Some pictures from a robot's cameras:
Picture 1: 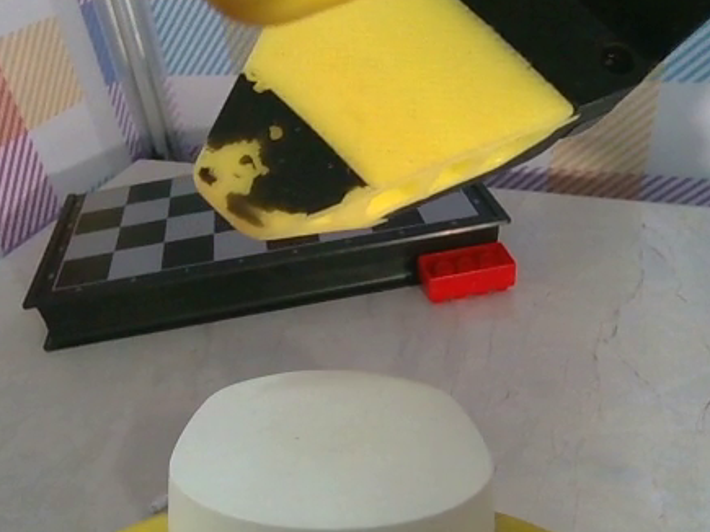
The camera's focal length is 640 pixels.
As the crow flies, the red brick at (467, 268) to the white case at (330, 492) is 41 centimetres.
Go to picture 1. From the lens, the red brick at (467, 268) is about 46 centimetres away.
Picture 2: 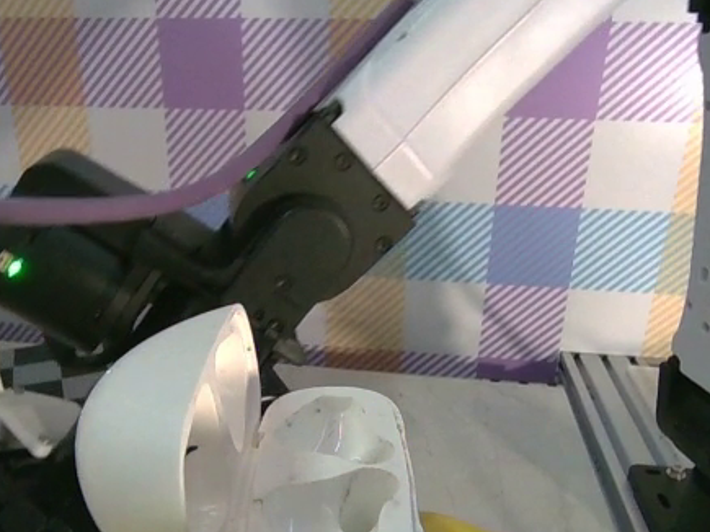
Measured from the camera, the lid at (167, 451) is 6 centimetres away.
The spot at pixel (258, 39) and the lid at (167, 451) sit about 64 centimetres from each other.
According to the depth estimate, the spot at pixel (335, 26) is 64 centimetres from the camera.
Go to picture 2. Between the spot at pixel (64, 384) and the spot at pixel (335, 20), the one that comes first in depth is the spot at pixel (64, 384).
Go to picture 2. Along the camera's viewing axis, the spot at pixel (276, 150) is 26 centimetres out.
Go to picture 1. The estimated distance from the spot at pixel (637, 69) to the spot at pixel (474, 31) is 3 centimetres.
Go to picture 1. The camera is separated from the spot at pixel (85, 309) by 45 centimetres.
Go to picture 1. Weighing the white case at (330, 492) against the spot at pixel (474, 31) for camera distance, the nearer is the white case at (330, 492).
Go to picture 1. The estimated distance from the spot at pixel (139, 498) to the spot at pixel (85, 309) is 17 centimetres.
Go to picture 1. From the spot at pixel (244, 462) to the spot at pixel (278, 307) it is 41 centimetres.
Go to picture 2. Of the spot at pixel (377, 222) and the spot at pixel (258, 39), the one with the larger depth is the spot at pixel (258, 39).
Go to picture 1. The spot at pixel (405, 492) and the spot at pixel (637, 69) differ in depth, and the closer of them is the spot at pixel (405, 492).
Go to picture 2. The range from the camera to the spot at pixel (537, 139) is 65 centimetres.
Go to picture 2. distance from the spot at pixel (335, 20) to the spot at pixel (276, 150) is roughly 43 centimetres
